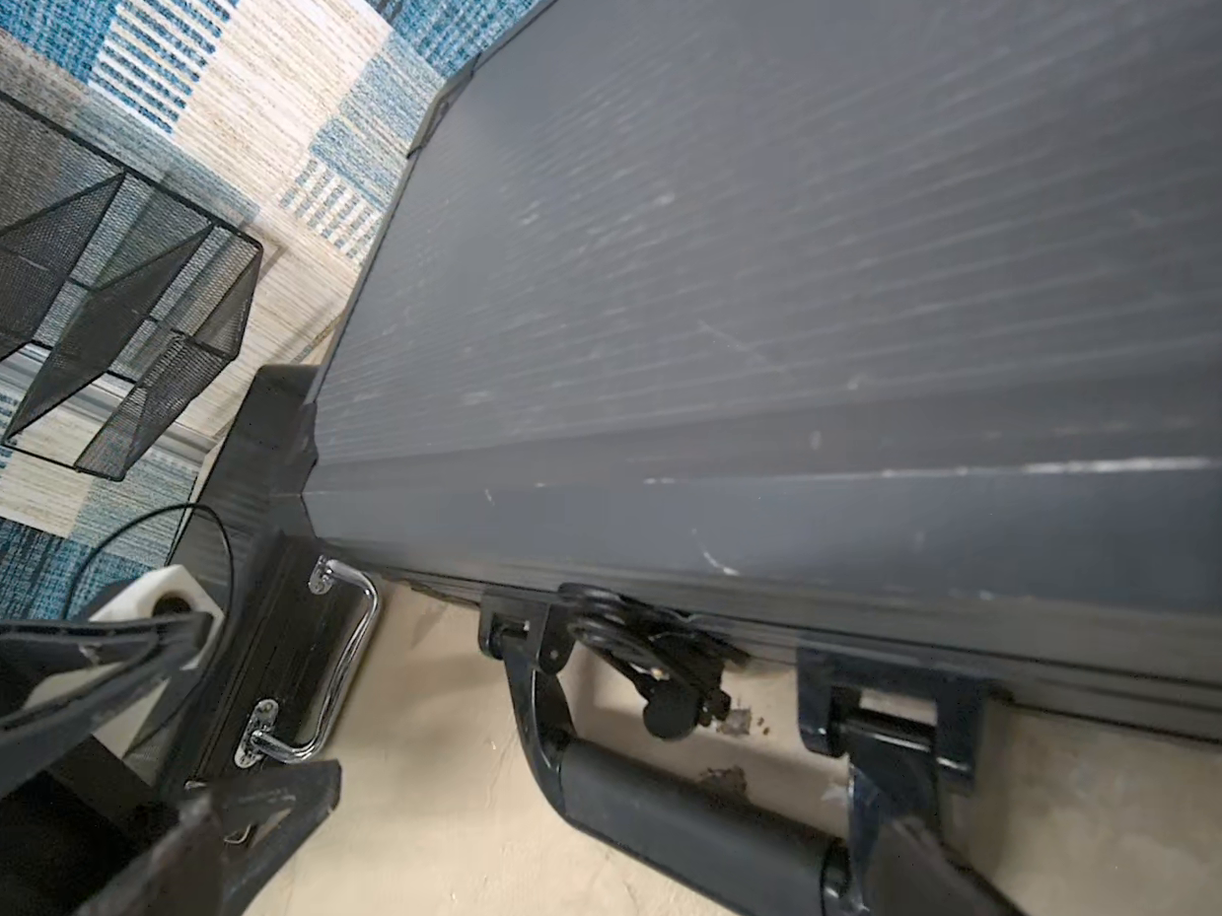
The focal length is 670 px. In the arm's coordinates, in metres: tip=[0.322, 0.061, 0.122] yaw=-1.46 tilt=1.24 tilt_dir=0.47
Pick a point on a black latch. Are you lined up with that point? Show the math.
Black latch: pixel (648, 650)
Spot straight below the gripper: (858, 913)
Offset right in the image: about -0.019 m
Offset up in the image: about 0.050 m
Image right, in the arm's axes = (cos(yaw), sin(yaw)) = (cos(-1.46), sin(-1.46)) = (0.111, -0.994)
Image up, in the arm's axes = (-sin(yaw), cos(yaw)) = (0.994, 0.111)
Move = offset right * image right + offset up * image up = -0.019 * (0.111, -0.994) + 0.050 * (0.994, 0.111) = (0.048, 0.024) m
New position = tip + move = (0.322, 0.061) + (0.048, 0.024) = (0.370, 0.085) m
Length of the move = sqrt(0.048^2 + 0.024^2) = 0.054 m
Lined up (within 0.02 m)? 0.054 >= 0.02, so no
